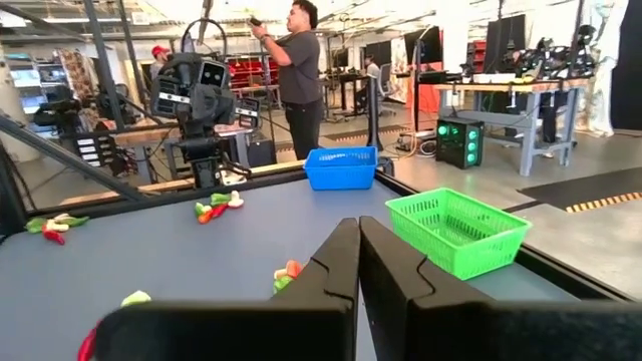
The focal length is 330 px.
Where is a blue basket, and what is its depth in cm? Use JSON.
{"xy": [339, 168], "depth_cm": 66.5}
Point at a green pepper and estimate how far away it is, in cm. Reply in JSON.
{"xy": [36, 222], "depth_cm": 59.4}
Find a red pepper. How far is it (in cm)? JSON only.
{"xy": [52, 235], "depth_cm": 54.0}
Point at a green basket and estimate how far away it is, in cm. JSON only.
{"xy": [459, 231], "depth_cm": 47.8}
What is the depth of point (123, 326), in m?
0.03
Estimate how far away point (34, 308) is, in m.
0.37
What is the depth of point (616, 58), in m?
3.77
